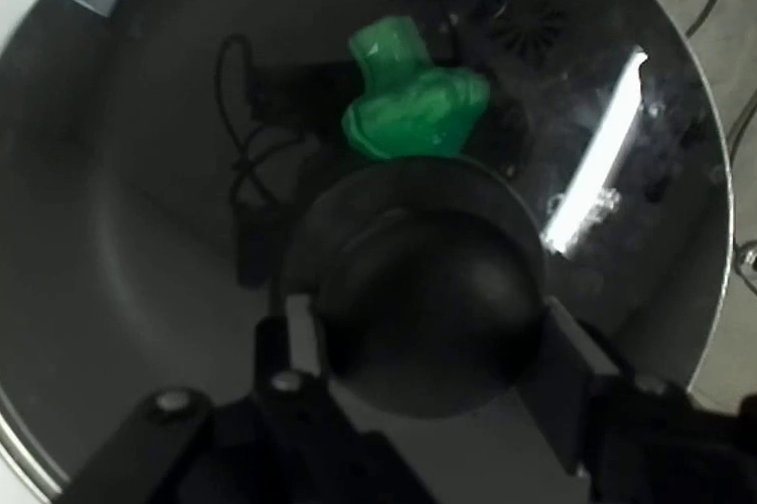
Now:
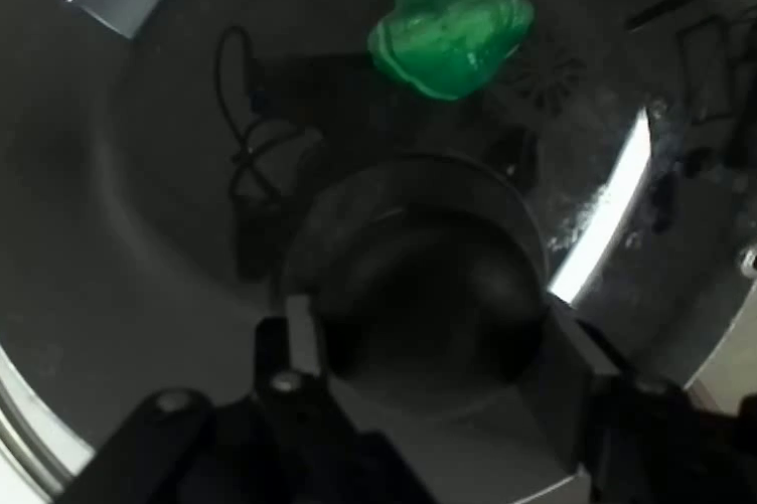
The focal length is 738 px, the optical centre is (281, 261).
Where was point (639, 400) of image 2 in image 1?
on the gripper
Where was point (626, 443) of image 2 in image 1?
on the gripper
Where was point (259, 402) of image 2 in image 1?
on the gripper
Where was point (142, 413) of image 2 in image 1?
on the gripper
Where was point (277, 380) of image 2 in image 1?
on the gripper
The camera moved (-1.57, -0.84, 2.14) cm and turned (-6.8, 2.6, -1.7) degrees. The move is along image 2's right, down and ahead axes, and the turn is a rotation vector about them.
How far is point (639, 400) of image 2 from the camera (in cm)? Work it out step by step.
Same point in image 1: it moves with the camera, so can't triangulate
Depth by eye ≈ 12.2 cm
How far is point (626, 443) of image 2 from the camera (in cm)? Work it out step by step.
Same point in image 1: it moves with the camera, so can't triangulate
Depth by eye ≈ 11.1 cm
